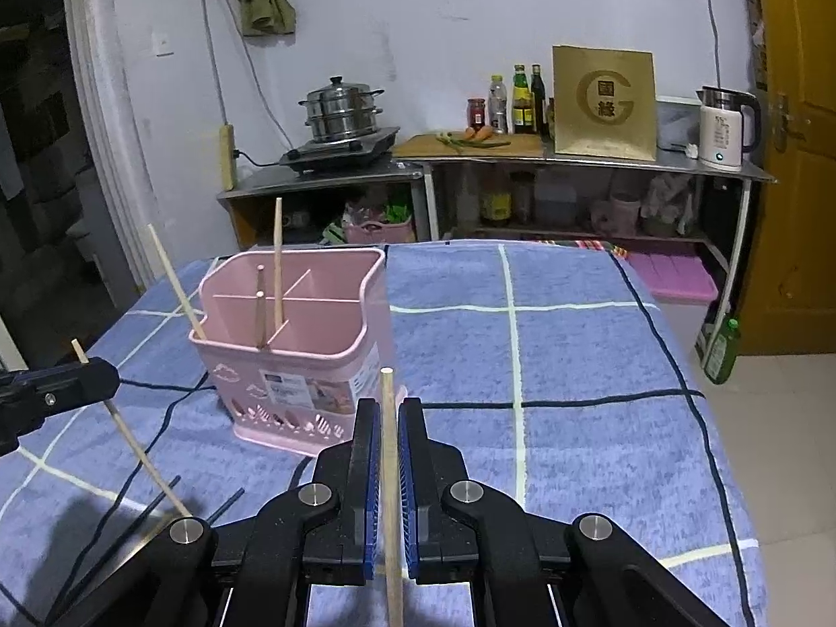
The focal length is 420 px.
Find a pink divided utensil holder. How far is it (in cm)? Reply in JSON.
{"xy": [291, 395], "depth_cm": 29.5}
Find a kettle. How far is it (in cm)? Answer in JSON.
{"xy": [721, 146], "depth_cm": 80.6}
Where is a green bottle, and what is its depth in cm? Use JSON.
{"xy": [725, 349], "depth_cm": 103.9}
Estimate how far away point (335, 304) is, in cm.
29.5
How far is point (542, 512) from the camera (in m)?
0.244
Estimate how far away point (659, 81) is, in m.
1.107
